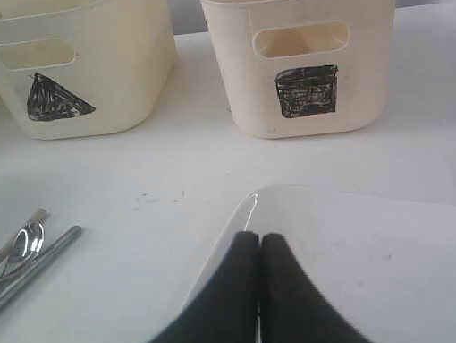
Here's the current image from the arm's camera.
* **the circle bin at pixel (299,16) left/right of gripper:** Right.
* **jaws-to-white plate at pixel (442,283) translation:** Right by 12.7 centimeters, down by 12.2 centimeters, forward by 14.8 centimeters.
* **the circle bin at pixel (299,16) depth (from camera):** 35.8 centimeters.
* **Gripper-view vertical move to the circle bin at pixel (299,16):** Up.
